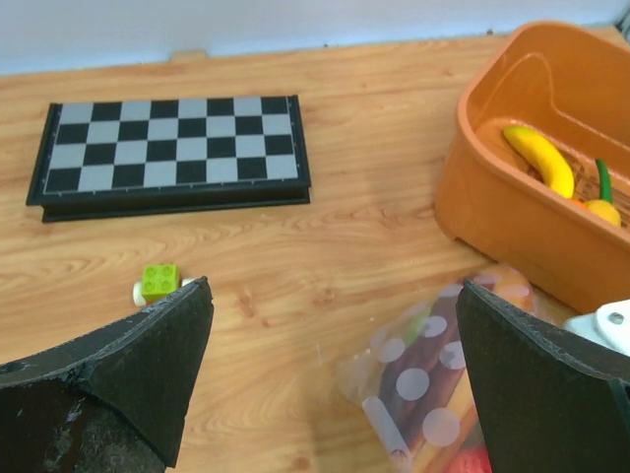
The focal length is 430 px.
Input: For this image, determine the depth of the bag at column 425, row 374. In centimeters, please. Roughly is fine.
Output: 30 cm
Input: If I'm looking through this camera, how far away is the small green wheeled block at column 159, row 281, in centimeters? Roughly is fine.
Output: 43 cm
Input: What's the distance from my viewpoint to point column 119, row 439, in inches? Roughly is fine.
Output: 3 in
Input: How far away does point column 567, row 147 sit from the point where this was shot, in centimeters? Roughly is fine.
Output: 59 cm
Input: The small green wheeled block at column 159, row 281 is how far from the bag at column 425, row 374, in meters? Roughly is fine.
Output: 0.27 m
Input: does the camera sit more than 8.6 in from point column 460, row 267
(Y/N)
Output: Y
